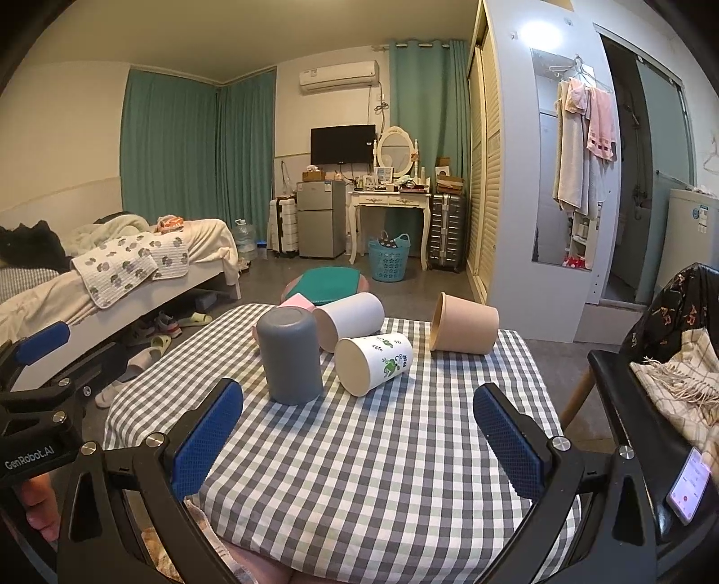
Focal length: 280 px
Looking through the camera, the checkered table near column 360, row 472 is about 0.218m away.
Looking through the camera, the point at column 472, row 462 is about 0.219m away.
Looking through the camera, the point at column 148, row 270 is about 1.050m away.
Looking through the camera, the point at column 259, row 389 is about 0.326m away.
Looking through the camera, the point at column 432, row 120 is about 2.294m away.
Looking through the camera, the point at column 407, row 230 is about 2.668m away.
